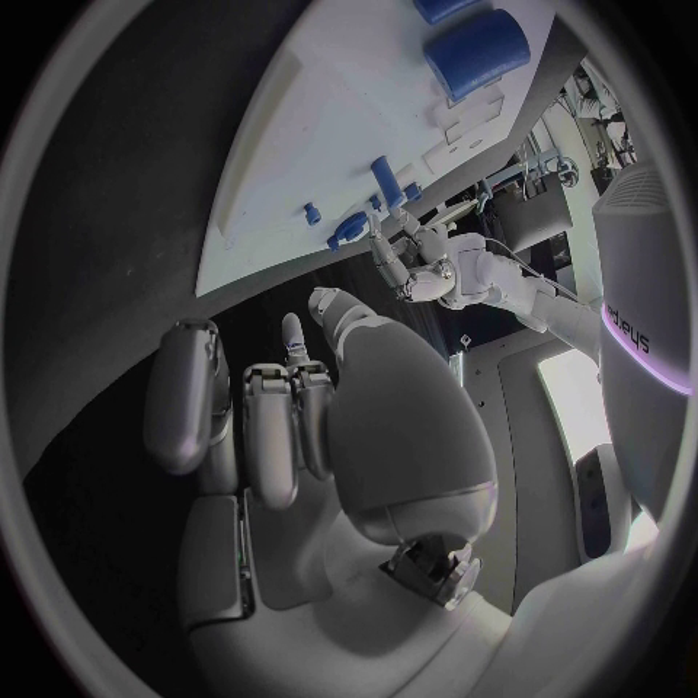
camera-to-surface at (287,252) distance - 10.1 in.
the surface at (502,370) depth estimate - 103.4 in.
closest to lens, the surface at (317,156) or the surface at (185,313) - The surface at (317,156).
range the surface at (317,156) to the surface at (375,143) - 2.2 in.
